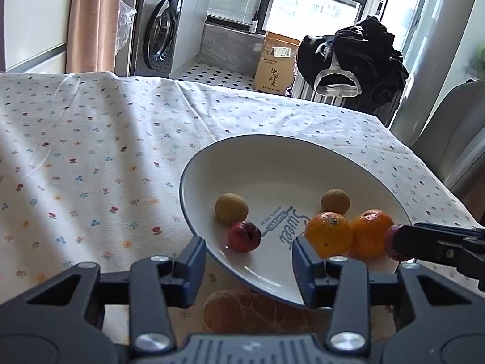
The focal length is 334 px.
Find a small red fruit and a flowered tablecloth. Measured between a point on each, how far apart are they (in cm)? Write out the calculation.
Small red fruit: at (243, 236), depth ≈ 24.6 cm
Flowered tablecloth: at (30, 158), depth ≈ 27.9 cm
Offset across the image ≈ 22.1 cm
Depth offset = 27.9 − 24.6 = 3.3 cm
Straight-line distance = √(offset across the image² + depth offset²) = √(22.1² + 3.3²) = 22.3 cm
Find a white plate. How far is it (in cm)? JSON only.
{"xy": [209, 176], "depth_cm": 29.2}
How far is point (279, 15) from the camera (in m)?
2.702
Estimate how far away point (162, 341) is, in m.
0.058
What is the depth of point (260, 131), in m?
0.440
